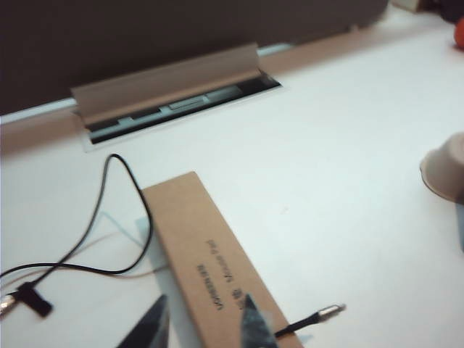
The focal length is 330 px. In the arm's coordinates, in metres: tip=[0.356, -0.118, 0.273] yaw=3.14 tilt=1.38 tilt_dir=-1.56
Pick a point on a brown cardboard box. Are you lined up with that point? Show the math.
Brown cardboard box: at (214, 272)
Going straight down, the gripper lands: below the picture
Gap right in the picture: about -0.023 m
Gap up in the picture: about 0.123 m
Picture right, in the arm's axes = (cos(yaw), sin(yaw)) = (cos(3.14), sin(3.14)) = (-1.000, 0.002)
Picture up, in the arm's axes = (-sin(yaw), cos(yaw)) = (-0.002, -1.000)
Move = gap right * picture right + gap up * picture up = -0.023 * (-1.000, 0.002) + 0.123 * (-0.002, -1.000) = (0.023, -0.123) m
New position = tip + move = (0.356, -0.118) + (0.023, -0.123) = (0.379, -0.241) m
Length of the move = sqrt(0.023^2 + (-0.123)^2) = 0.125 m
Lined up (within 0.02 m)? 0.125 >= 0.02, so no
